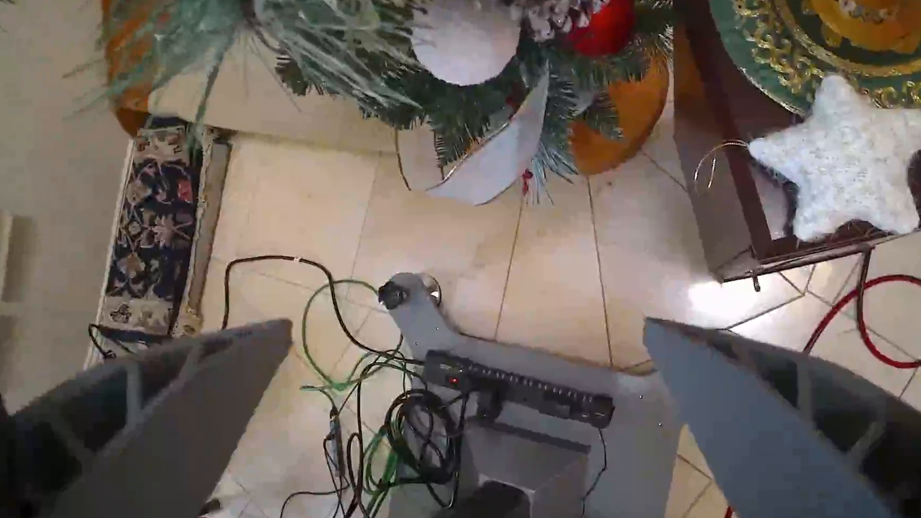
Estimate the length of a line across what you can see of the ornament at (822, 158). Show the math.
True size ≈ 11.1 cm
Opposite edges: (748, 146), (909, 173)
Apparent size = √((909 − 748)² + (173 − 146)²) = 163 px
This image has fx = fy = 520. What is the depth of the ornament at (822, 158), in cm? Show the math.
Depth = focal length × true size ÷ apparent size = 520 × 11.1 ÷ 163 = 35.4 cm
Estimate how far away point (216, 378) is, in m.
0.081
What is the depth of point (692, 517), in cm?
92.1
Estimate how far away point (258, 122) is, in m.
1.409
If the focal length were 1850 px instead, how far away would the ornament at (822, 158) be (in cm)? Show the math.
Depth = focal length × true size ÷ apparent size = 1850 × 11.1 ÷ 163 = 126.0 cm
